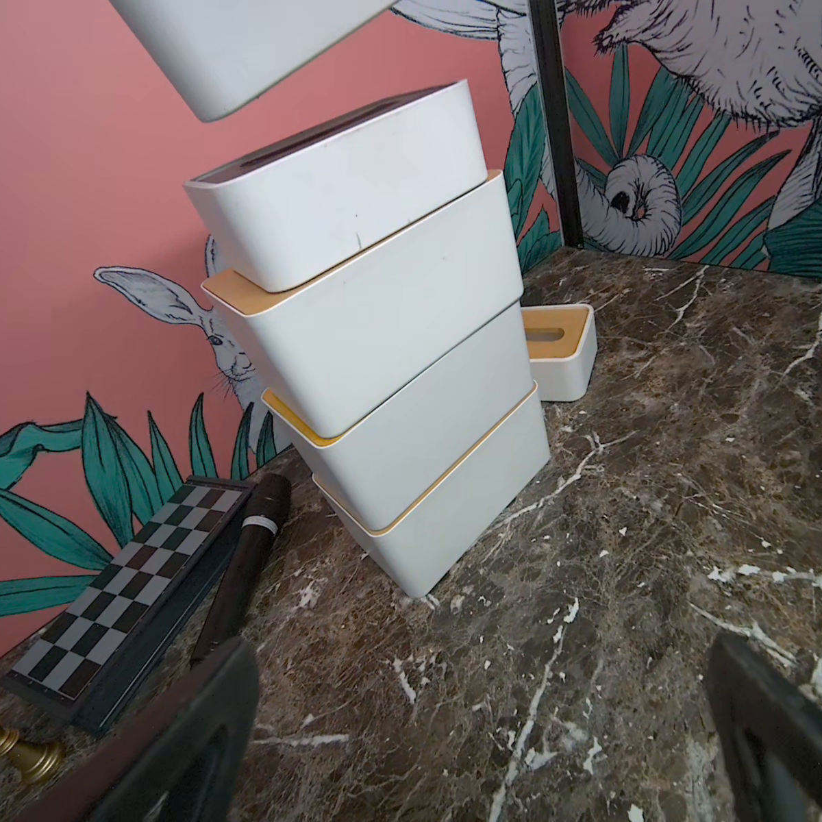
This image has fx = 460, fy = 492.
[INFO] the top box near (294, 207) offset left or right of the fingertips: Left 10 cm.
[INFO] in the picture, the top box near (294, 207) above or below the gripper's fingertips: Above.
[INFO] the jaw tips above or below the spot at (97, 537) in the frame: Below.
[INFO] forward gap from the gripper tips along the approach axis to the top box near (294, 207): 21 cm.
